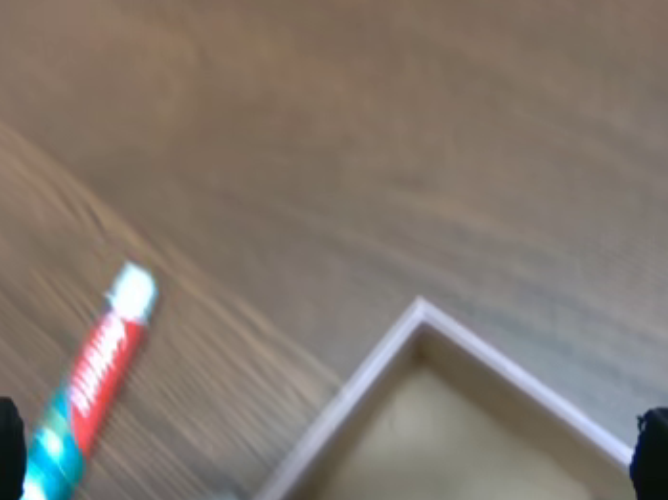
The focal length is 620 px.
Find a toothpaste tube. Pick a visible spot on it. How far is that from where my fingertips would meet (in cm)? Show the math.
Where the fingertips would meet: at (331, 433), depth ≈ 9.5 cm
Toothpaste tube: at (60, 451), depth ≈ 31.3 cm
Ahead = object depth − fingertip depth = 31.3 − 9.5 = 21.8 cm
Right of the fingertips ≈ -14.0 cm
Down from the fingertips ≈ 8.7 cm
Straight-line distance = √(ahead² + right² + down²) = √(21.8² + (-14.0)² + 8.7²) = 27.3 cm
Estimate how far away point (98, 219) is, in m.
0.383
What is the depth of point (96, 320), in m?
0.355
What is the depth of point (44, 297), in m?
0.365
